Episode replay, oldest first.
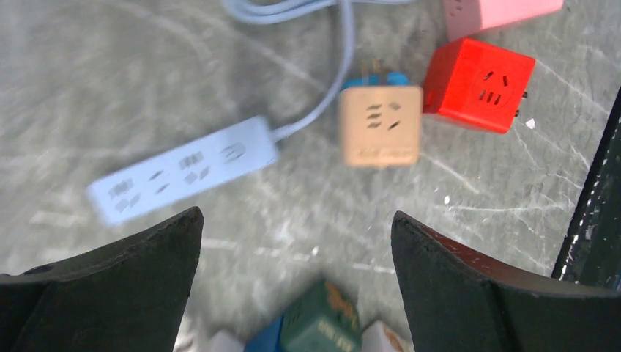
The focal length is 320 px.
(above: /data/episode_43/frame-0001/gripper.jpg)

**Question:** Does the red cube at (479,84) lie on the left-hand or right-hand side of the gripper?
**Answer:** Right

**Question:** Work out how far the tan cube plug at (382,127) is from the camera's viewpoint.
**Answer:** Around 9.0 inches

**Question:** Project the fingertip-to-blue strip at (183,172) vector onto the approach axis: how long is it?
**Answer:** Around 3.9 inches

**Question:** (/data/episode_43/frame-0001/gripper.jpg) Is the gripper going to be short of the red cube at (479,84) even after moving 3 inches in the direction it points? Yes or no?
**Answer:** Yes

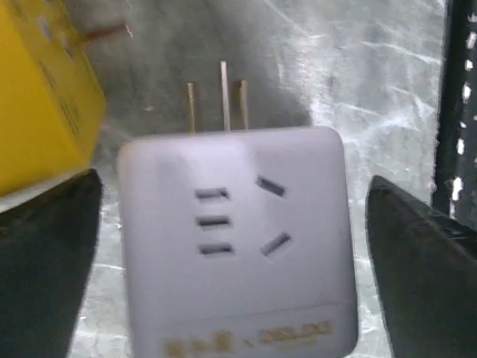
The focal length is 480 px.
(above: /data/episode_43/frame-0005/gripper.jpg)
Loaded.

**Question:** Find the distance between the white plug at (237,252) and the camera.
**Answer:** Around 4.6 inches

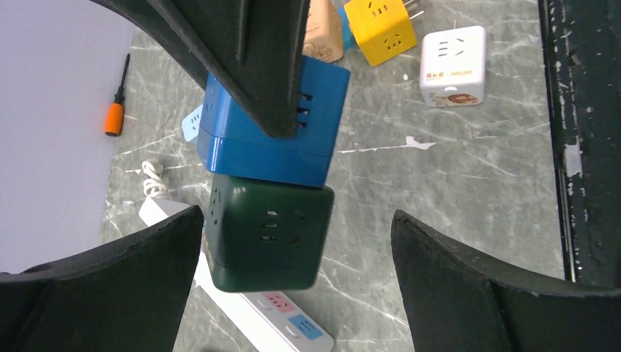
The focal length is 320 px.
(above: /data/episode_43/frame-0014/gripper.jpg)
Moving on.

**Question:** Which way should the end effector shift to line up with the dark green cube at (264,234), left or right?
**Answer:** Left

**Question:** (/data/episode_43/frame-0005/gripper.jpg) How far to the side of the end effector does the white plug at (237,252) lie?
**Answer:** Right by 0.1 inches

